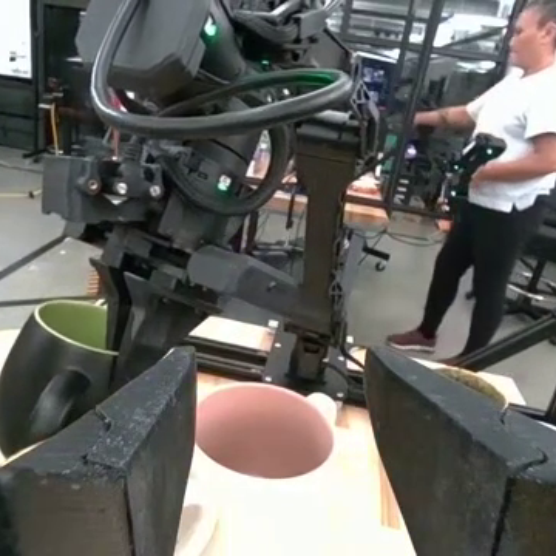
<question>left or right for the mug at pixel (54, 379)</question>
<answer>From what I can see, left.</answer>
<question>If the gripper moves 9 cm in the direction it points, is it still short of the mug at pixel (54, 379), or not?</question>
<answer>Yes</answer>
<question>Looking at this wrist-camera photo, should the end effector go up or down to be pointed right at the mug at pixel (54, 379)?</question>
<answer>Down, as the camera sees it.</answer>
